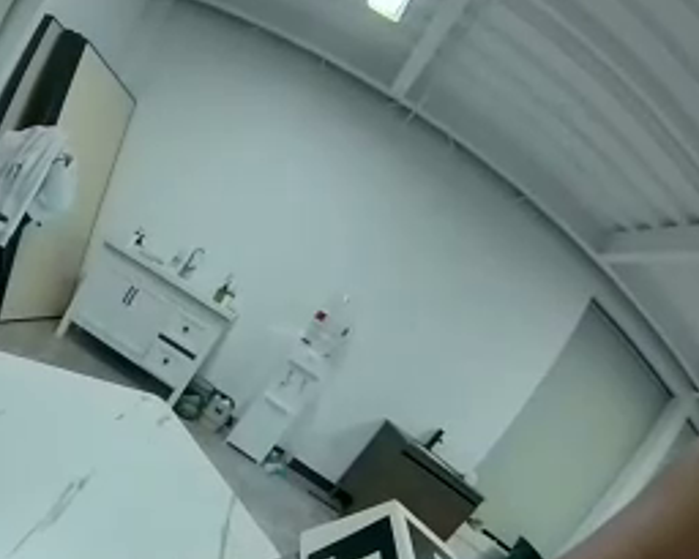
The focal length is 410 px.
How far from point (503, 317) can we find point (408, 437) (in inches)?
47.40

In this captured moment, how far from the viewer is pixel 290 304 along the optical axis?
10.158 feet

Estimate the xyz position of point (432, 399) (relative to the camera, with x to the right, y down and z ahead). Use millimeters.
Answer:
(673, 894, 3310)

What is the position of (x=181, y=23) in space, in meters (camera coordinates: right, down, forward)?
(-1.143, -2.147, 3.048)

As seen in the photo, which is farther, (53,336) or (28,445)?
(53,336)

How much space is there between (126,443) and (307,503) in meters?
2.550

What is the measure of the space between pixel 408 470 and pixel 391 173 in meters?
2.096

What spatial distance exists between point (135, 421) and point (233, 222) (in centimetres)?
265.1

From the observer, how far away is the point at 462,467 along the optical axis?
336.7cm

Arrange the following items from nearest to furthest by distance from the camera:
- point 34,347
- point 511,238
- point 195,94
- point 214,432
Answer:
point 34,347 → point 214,432 → point 195,94 → point 511,238

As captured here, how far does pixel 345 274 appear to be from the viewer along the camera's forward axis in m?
3.189

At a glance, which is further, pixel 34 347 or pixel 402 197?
pixel 402 197

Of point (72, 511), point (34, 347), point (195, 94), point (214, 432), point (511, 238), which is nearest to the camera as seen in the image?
point (72, 511)

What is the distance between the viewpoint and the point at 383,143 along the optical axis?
3297 mm

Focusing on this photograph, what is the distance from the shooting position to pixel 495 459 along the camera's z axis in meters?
3.433

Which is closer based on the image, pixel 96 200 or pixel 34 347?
pixel 34 347

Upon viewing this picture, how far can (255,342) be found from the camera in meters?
3.030

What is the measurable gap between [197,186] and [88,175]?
81.5 cm

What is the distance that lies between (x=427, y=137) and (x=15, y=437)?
343.8 cm

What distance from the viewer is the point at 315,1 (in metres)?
2.909

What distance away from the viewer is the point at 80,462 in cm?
34.6

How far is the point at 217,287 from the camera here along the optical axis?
299.2cm

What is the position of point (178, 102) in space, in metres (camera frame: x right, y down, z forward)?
(-1.195, -1.433, 3.012)
